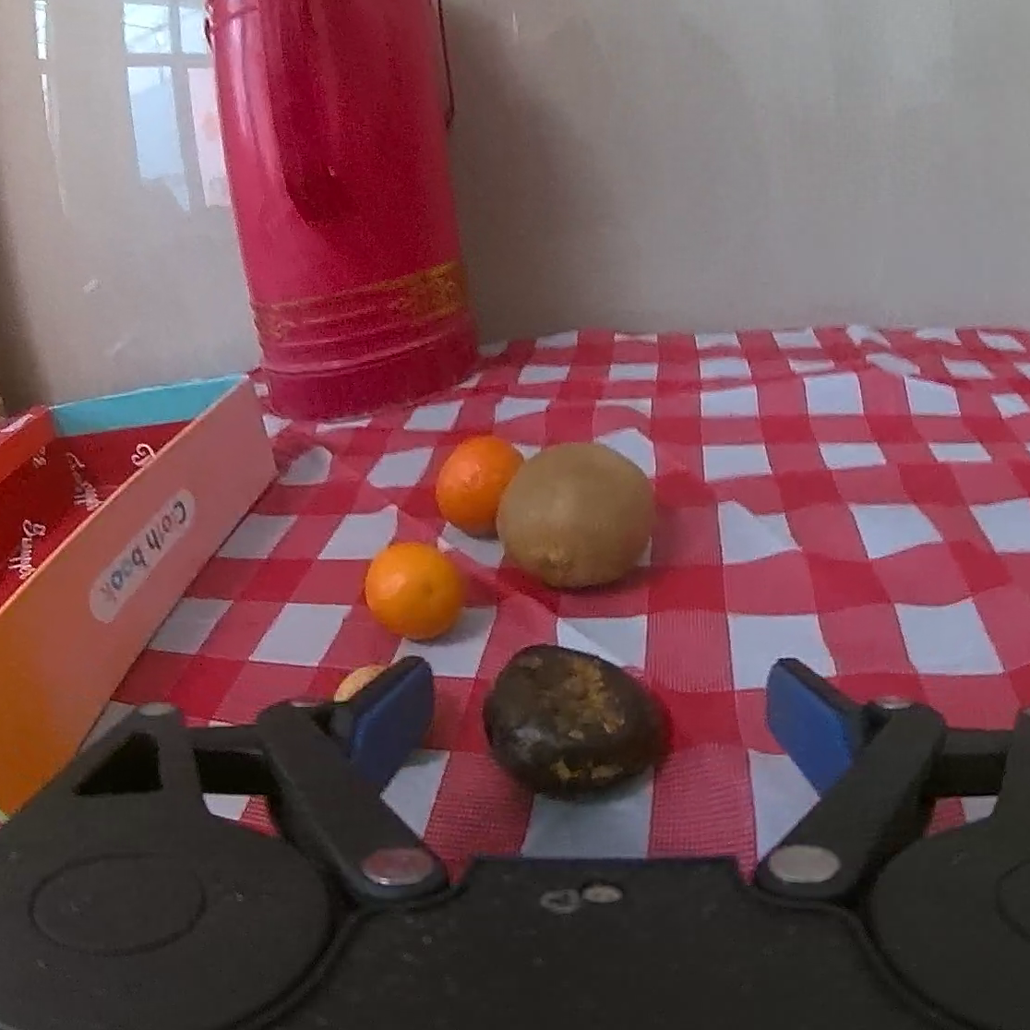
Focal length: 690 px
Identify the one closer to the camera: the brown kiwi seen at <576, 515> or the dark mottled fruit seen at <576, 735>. In the depth comparison of the brown kiwi seen at <576, 515> and the dark mottled fruit seen at <576, 735>, the closer one is the dark mottled fruit.
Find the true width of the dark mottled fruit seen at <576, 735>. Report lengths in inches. From the image, the width of the dark mottled fruit seen at <576, 735> is estimated at 1.8 inches.
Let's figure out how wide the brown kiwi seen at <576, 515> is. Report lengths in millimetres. Width-wise, the brown kiwi seen at <576, 515> comes in at 54 millimetres.
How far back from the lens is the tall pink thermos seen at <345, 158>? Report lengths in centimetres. Along the camera's viewing axis, the tall pink thermos seen at <345, 158> is 31.5 centimetres out.
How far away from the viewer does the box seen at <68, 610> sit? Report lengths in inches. The depth of the box seen at <68, 610> is 6.8 inches.
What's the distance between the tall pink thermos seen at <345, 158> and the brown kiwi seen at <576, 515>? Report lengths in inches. Between the tall pink thermos seen at <345, 158> and the brown kiwi seen at <576, 515>, the distance is 9.8 inches.
